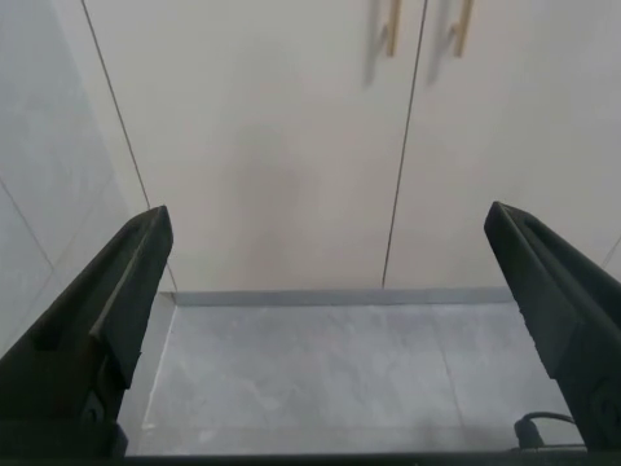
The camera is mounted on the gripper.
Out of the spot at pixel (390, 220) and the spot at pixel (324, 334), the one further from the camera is the spot at pixel (324, 334).
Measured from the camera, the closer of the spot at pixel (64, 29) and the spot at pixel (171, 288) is the spot at pixel (64, 29).
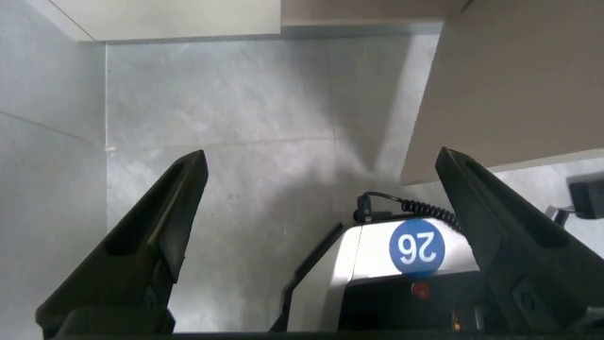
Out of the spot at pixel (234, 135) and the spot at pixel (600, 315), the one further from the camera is the spot at pixel (234, 135).
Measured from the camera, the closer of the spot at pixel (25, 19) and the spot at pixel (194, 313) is the spot at pixel (25, 19).
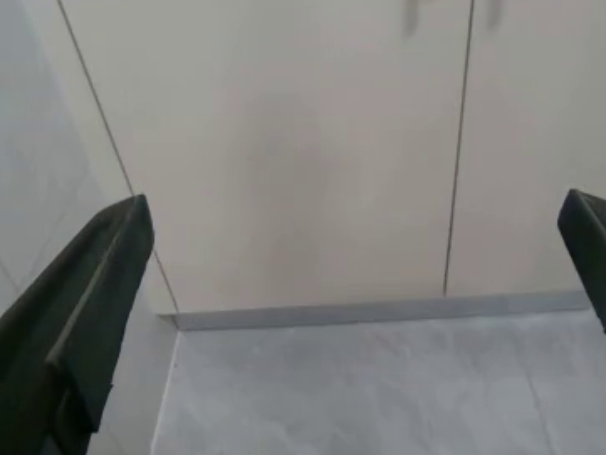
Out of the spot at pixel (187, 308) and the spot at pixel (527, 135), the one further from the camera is the spot at pixel (187, 308).
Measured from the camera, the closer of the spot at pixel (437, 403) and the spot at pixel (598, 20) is the spot at pixel (598, 20).
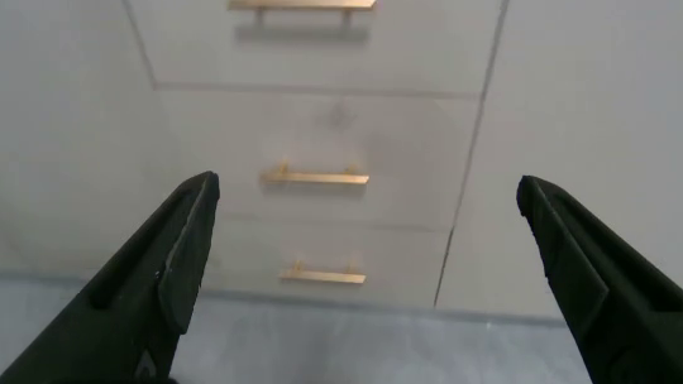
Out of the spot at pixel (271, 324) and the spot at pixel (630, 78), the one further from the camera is the spot at pixel (271, 324).
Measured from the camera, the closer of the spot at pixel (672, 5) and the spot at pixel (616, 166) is the spot at pixel (672, 5).
